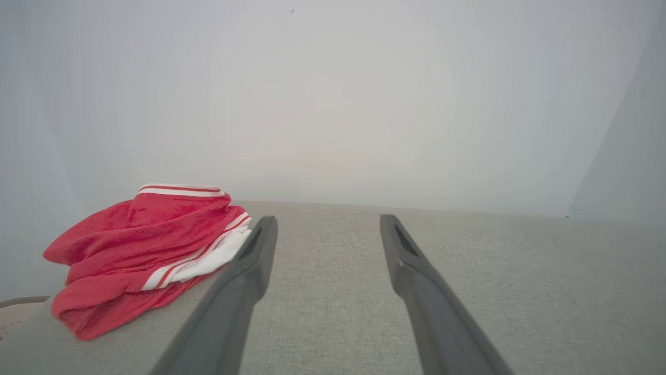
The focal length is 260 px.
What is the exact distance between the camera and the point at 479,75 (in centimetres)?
56.7

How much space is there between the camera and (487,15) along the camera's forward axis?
51.9cm

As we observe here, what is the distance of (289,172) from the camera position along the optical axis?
2.078 ft

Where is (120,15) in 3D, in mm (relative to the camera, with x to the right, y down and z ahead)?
(-429, -330, 495)

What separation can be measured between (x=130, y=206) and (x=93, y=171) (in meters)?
0.498

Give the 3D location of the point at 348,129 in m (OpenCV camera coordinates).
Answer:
(0.034, -0.115, 0.596)

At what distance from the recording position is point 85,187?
651 mm

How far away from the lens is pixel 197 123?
584 millimetres

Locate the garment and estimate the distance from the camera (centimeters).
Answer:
(151, 245), 26.5 centimeters

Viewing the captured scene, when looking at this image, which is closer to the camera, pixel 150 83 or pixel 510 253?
pixel 510 253

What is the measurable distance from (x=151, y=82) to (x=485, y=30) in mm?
720

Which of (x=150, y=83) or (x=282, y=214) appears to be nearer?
(x=282, y=214)

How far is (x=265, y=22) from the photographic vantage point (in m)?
0.503

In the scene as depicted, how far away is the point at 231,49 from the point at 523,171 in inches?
29.68

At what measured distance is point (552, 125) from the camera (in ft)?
2.037

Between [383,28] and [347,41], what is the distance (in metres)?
0.078

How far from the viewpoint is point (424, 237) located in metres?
0.386

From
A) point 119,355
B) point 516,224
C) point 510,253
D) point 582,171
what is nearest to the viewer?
point 119,355
